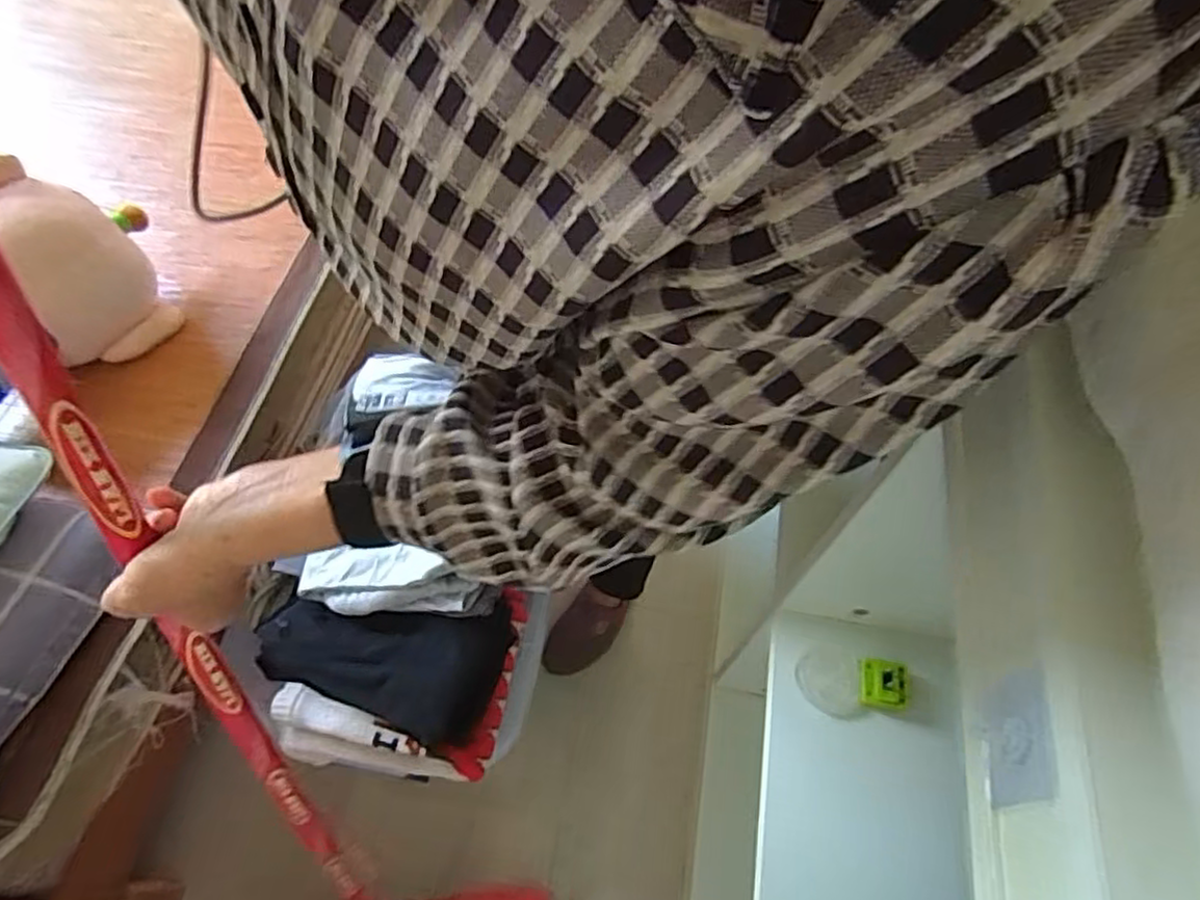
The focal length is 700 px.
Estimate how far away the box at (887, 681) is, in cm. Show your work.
Opposite edges: (882, 659), (883, 710)
True size ≈ 4.7 cm
Size in pixels = √((883 - 882)² + (710 - 659)²) = 51 px
Depth = focal length · true size / size in pixels = 700 · 4.7 / 51 = 64.5 cm
